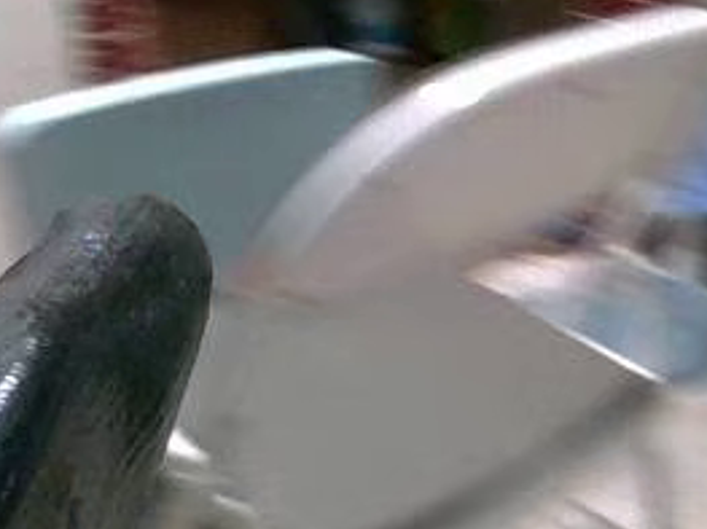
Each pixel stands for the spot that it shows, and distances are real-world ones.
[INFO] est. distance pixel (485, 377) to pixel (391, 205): 31.2 cm
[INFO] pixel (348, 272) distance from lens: 64.4 cm
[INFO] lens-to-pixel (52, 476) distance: 7.0 cm
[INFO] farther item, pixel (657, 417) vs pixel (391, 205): pixel (657, 417)
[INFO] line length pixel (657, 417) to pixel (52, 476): 87.2 cm
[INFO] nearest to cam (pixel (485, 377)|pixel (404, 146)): pixel (404, 146)
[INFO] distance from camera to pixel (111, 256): 8.6 cm
